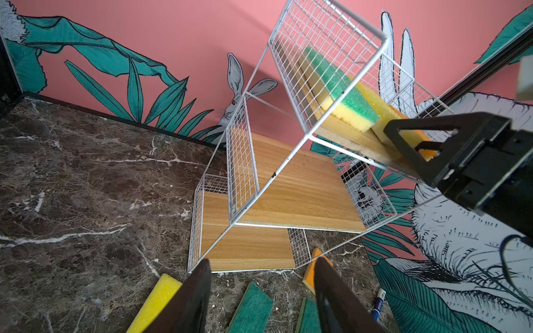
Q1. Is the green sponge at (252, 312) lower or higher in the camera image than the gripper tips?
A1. lower

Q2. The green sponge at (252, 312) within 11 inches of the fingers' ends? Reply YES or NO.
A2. NO

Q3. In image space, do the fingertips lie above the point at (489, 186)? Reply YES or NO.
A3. NO

